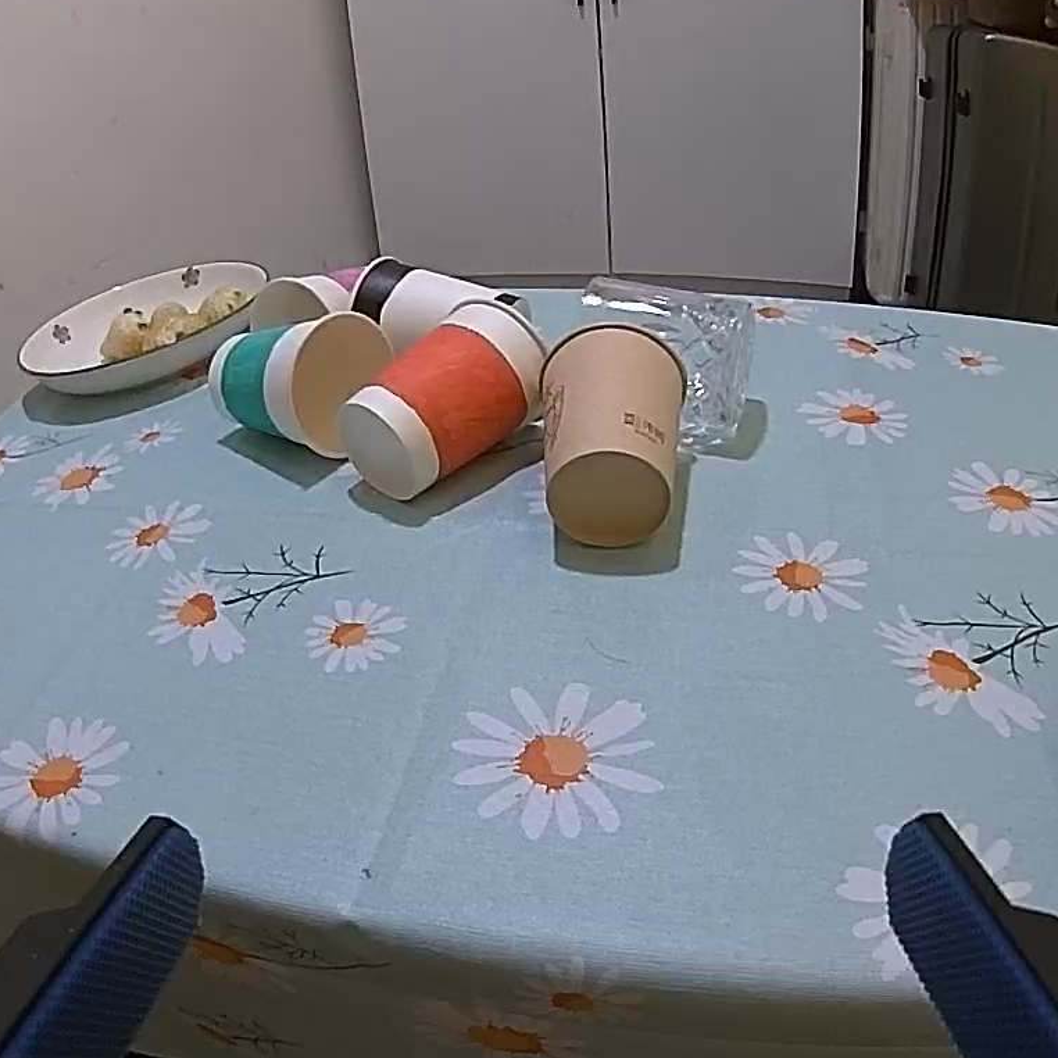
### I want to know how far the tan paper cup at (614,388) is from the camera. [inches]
Around 13.9 in.

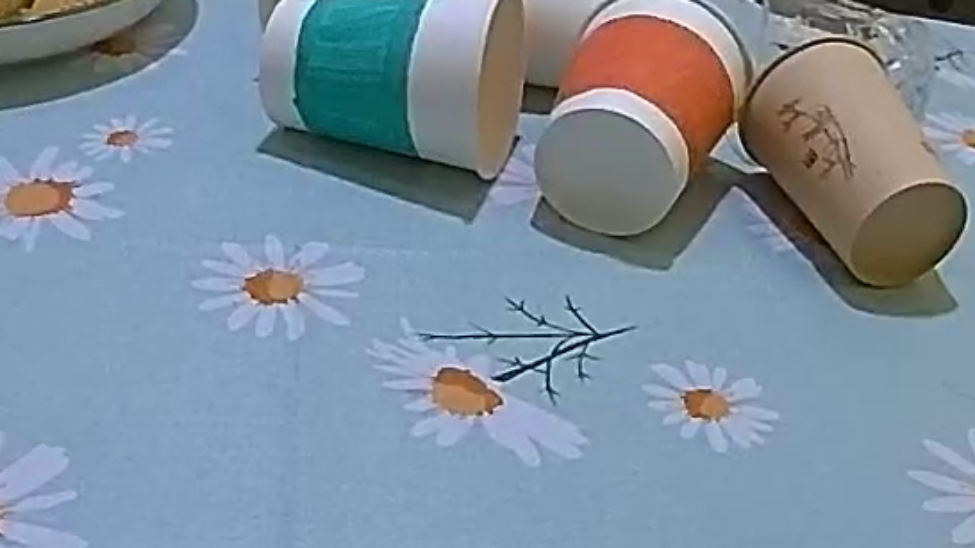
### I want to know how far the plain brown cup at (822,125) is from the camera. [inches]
Around 16.3 in.

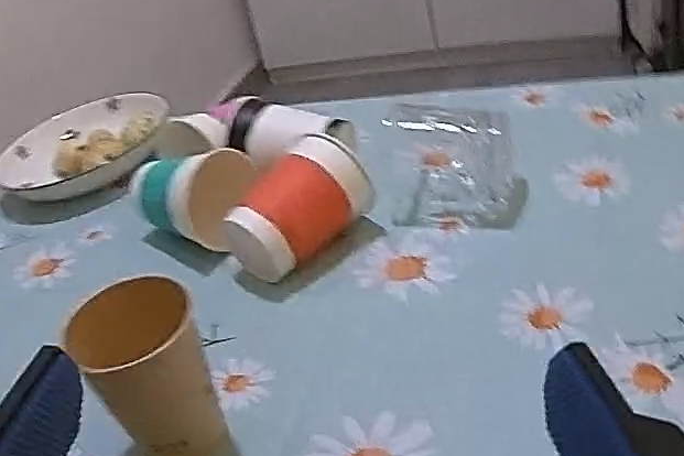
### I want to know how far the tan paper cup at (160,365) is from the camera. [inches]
Around 11.6 in.

